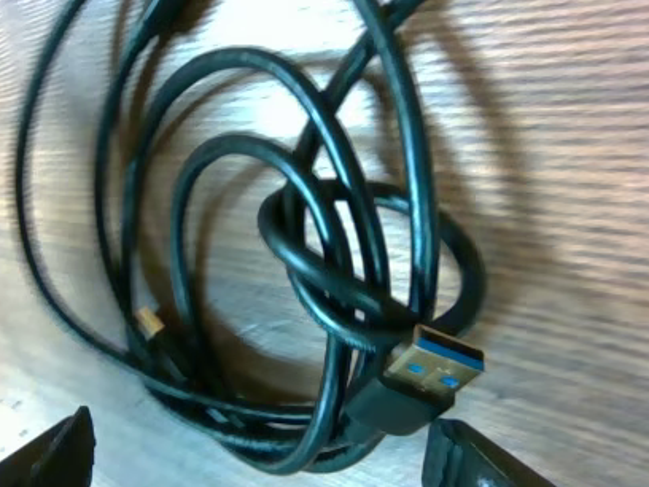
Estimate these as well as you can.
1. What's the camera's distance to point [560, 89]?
109 mm
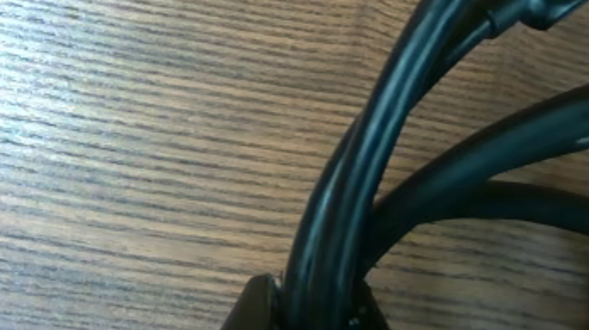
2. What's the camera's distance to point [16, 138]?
130 mm
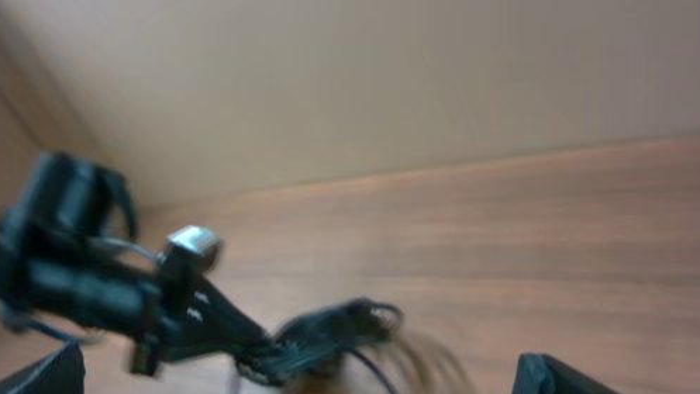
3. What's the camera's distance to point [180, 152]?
896 mm
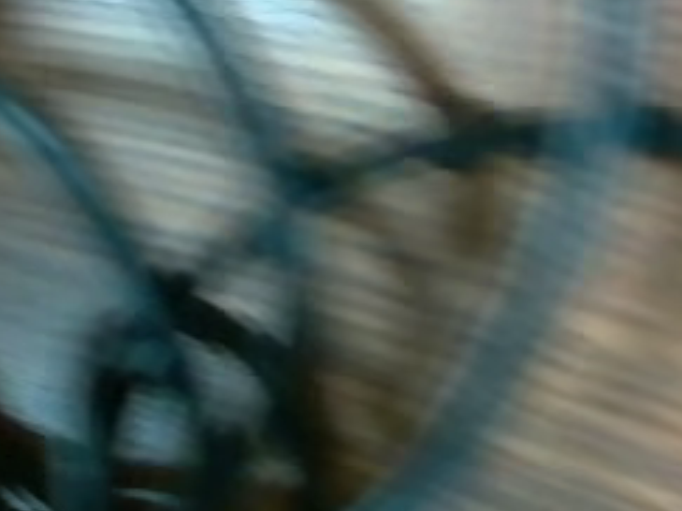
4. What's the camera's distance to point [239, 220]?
132 mm
